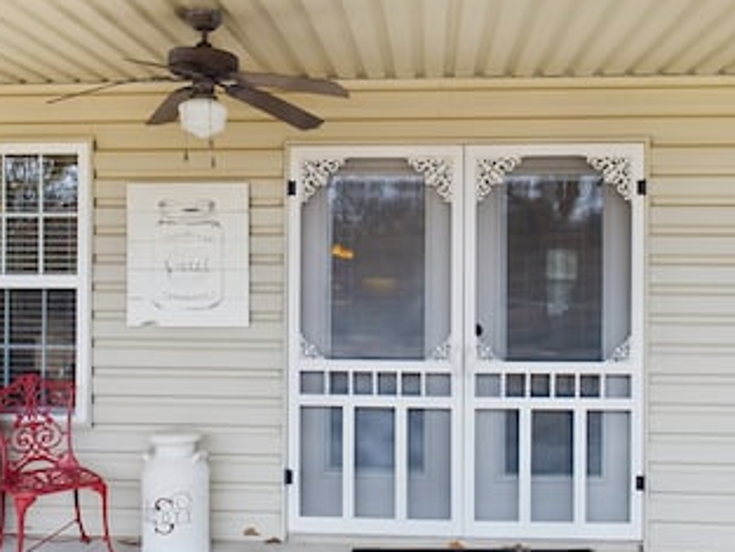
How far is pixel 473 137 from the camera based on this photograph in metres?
3.77

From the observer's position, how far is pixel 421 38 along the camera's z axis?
321 centimetres

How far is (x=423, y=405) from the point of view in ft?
12.5

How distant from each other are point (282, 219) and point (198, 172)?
0.54 metres

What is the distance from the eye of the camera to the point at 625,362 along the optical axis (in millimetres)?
3727

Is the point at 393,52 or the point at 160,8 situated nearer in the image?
the point at 160,8

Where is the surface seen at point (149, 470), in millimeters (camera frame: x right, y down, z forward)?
(-1111, 997, 3565)

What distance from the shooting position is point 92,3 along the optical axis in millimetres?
2861

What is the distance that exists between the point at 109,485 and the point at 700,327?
338 cm

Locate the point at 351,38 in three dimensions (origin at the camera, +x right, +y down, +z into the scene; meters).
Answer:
(-0.07, -1.10, 3.21)

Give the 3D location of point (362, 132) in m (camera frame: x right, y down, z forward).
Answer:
(-0.02, -0.79, 3.80)

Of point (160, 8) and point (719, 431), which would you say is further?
point (719, 431)

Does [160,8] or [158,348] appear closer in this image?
[160,8]

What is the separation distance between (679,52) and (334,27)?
5.53 ft

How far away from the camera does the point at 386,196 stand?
12.7 ft

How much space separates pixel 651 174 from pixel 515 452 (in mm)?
1678

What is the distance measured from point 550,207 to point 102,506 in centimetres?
298

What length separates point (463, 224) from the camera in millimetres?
3768

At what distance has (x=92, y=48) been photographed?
3379mm

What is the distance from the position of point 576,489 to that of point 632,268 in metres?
1.24

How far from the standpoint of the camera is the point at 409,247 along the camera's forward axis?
3857 mm
